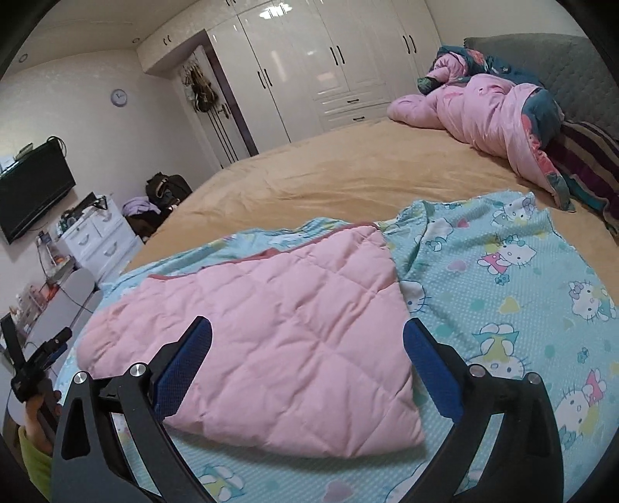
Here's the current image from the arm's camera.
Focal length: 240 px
What's the depth to the point at column 292, row 149, in inches? -> 55.1
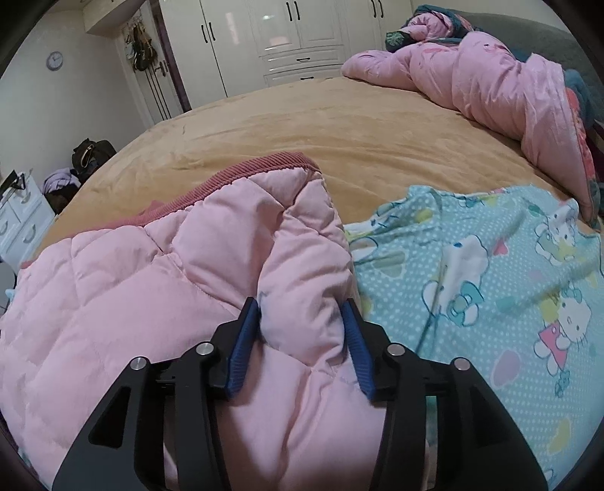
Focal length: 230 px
What's the depth to the point at column 313, row 100, in inches? -> 26.1
